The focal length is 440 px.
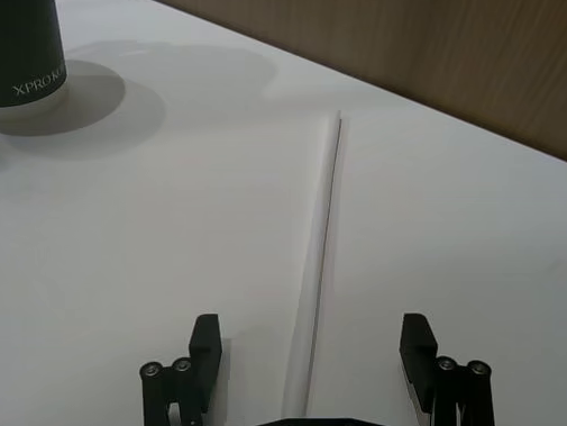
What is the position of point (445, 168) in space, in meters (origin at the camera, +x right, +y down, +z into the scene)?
(0.104, -0.029, 0.284)

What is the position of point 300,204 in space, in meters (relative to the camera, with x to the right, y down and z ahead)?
(0.010, -0.005, 0.251)

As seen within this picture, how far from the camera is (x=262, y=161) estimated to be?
0.275 metres

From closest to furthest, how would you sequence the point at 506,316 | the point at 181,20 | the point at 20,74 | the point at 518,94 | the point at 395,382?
the point at 395,382 → the point at 506,316 → the point at 20,74 → the point at 518,94 → the point at 181,20

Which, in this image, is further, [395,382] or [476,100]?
[476,100]

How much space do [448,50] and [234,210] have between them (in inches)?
7.25

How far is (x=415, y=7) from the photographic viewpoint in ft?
0.972

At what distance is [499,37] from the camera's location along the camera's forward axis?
0.279 m

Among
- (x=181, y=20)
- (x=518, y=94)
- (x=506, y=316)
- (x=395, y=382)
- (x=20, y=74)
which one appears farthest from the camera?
(x=181, y=20)

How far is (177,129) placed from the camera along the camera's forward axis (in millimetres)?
289

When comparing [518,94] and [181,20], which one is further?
[181,20]

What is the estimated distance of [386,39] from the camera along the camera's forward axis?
32.0 centimetres

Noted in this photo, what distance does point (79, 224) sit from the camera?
227mm

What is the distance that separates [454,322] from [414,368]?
0.055 metres

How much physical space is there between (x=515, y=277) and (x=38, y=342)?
0.228 meters

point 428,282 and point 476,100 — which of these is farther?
point 476,100

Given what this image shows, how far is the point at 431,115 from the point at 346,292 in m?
0.178

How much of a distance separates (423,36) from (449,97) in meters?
0.046

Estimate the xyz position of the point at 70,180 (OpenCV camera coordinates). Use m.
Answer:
(-0.120, -0.018, 0.249)

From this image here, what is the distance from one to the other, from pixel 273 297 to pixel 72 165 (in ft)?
0.476

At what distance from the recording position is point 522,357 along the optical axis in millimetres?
192

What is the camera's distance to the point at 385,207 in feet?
0.837

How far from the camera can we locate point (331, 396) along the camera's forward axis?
17.2 centimetres
